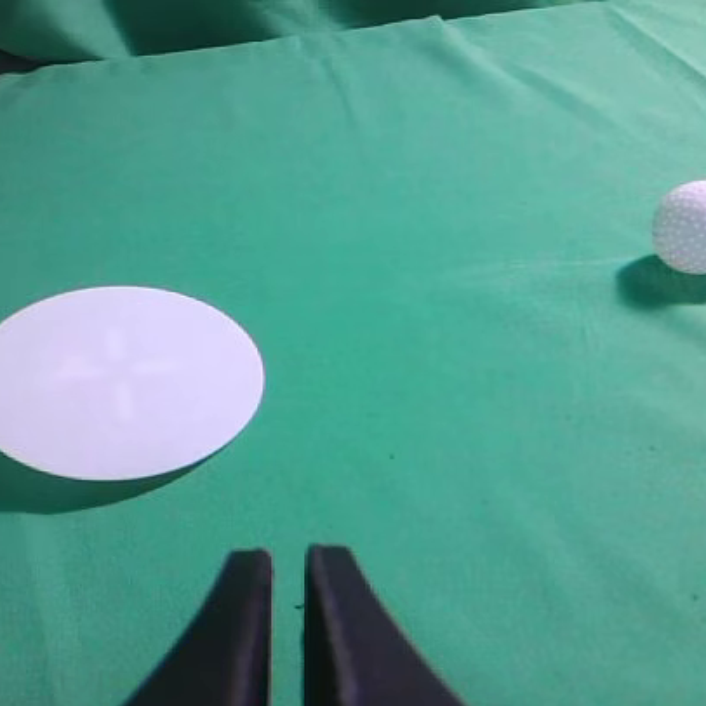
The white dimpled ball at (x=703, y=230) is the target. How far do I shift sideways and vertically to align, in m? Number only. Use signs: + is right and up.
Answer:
0.170, 0.007
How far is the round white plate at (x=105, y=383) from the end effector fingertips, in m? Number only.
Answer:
0.236
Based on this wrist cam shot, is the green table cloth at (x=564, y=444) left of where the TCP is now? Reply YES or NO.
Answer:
NO
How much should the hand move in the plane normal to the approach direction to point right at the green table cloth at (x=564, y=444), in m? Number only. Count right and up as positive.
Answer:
0.100, -0.056
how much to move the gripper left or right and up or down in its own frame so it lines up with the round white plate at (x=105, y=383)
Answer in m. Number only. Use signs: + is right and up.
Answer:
-0.072, -0.048
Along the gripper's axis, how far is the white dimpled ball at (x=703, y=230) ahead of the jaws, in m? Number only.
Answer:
0.251
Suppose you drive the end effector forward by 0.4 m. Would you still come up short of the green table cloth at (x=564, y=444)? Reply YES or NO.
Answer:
NO
